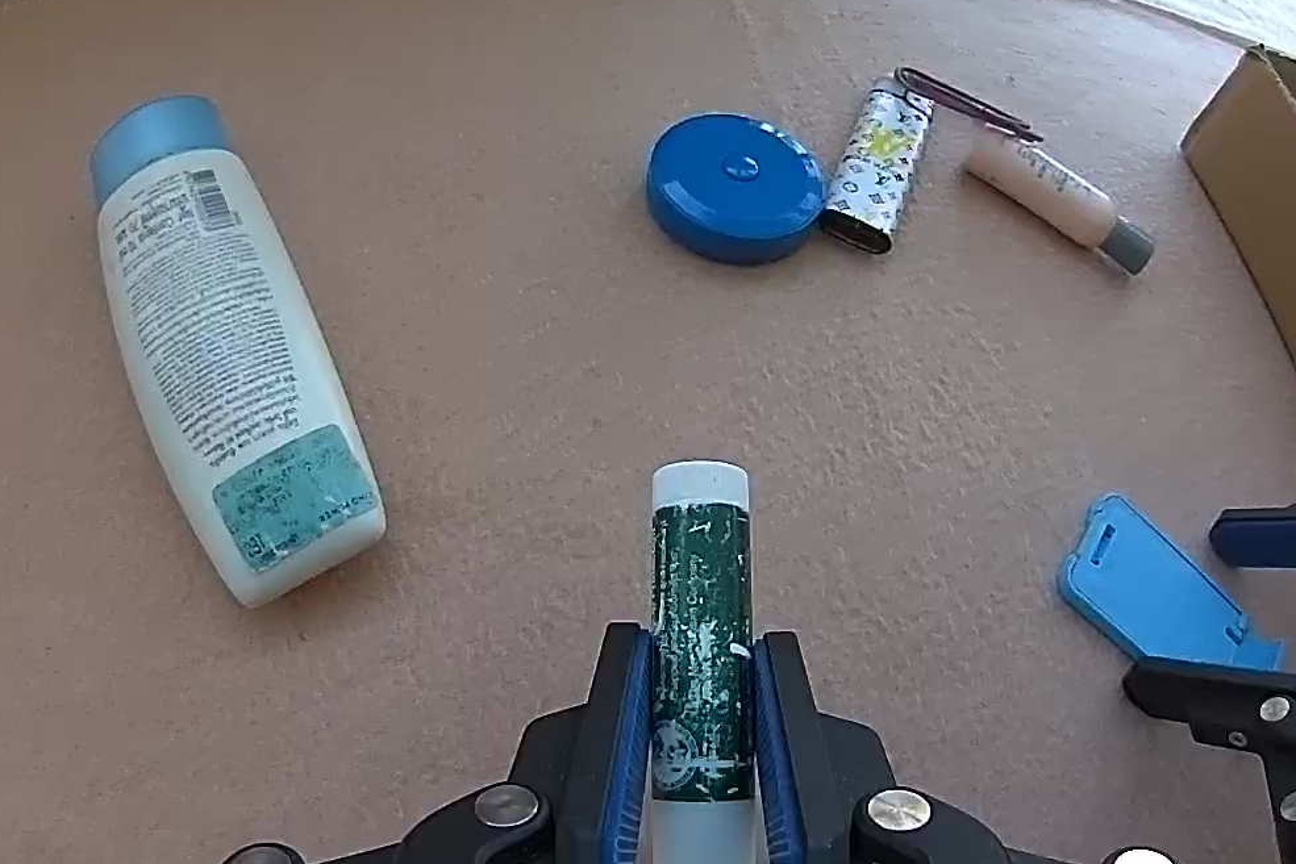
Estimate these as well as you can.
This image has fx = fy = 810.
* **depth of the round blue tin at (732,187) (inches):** 8
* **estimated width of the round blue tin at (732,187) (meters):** 0.05
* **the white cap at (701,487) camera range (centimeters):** 12
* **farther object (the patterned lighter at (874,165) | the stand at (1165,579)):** patterned lighter
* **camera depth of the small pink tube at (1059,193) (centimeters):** 24
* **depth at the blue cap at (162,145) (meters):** 0.17
